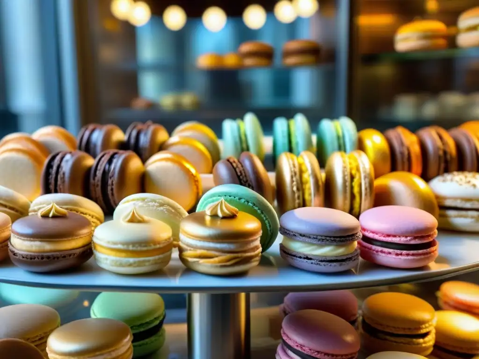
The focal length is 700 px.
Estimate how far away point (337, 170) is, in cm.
46.7
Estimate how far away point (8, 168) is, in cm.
50.3
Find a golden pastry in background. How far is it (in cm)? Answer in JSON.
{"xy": [404, 192], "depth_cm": 46.7}
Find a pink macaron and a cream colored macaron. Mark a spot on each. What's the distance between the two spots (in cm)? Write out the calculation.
Pink macaron: at (398, 236), depth ≈ 40.2 cm
Cream colored macaron: at (133, 244), depth ≈ 38.4 cm
Difference in the image plane ≈ 15.0 cm
Depth difference = 40.2 - 38.4 = 1.8 cm
Total distance = sqrt(difference in the image plane^2 + depth difference^2) = sqrt(15.0^2 + 1.8^2) = 15.1 cm
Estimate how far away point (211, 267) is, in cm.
37.9
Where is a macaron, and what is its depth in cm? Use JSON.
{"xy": [247, 206], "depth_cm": 41.5}
